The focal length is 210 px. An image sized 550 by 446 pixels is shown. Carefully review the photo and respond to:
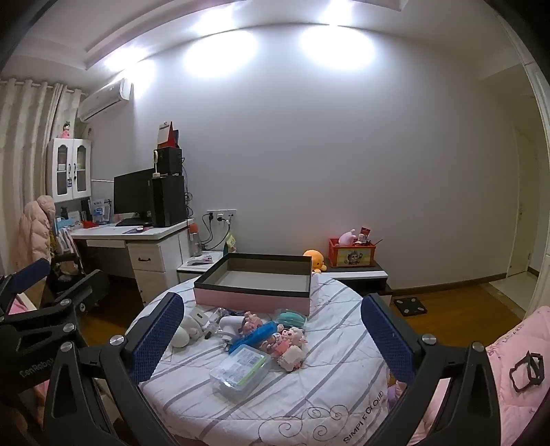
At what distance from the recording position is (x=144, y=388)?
220mm

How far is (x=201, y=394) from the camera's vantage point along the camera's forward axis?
0.234m

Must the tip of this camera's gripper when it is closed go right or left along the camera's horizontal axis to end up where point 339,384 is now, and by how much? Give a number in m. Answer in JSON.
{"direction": "right", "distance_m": 0.101}

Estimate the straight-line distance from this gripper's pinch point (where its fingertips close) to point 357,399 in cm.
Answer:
25.4

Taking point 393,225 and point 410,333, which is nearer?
point 410,333

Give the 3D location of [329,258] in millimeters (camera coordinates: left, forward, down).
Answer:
(-455, 1606, 183)

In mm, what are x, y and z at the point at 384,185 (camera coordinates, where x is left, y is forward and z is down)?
(-907, 1493, -396)

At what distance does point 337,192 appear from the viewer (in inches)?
61.09

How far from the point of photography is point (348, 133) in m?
1.434

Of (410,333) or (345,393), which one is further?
(345,393)

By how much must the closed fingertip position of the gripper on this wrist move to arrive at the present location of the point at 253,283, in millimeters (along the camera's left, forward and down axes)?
(51, 473, 105)

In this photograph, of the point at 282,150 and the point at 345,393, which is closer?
the point at 345,393

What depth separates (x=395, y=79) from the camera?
1.245m

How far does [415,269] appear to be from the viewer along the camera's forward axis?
1605 millimetres

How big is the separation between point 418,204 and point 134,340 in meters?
1.961

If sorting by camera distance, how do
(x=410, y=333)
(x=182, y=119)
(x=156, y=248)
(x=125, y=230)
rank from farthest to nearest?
(x=182, y=119)
(x=125, y=230)
(x=156, y=248)
(x=410, y=333)

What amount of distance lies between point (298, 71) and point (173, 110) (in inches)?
44.62

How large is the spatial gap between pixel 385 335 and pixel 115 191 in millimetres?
2160

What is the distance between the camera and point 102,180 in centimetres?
174.8

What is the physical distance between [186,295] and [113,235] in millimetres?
1160

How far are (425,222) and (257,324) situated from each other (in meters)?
1.817

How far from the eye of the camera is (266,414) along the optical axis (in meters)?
0.204

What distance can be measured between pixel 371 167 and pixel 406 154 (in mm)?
376

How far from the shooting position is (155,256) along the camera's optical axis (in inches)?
48.21

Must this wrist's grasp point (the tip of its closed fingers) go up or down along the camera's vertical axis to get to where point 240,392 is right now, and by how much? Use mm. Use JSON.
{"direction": "down", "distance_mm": 181}

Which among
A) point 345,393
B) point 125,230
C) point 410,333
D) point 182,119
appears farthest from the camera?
point 182,119

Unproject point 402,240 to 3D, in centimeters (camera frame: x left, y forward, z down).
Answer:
(-112.5, 156.9, 4.8)
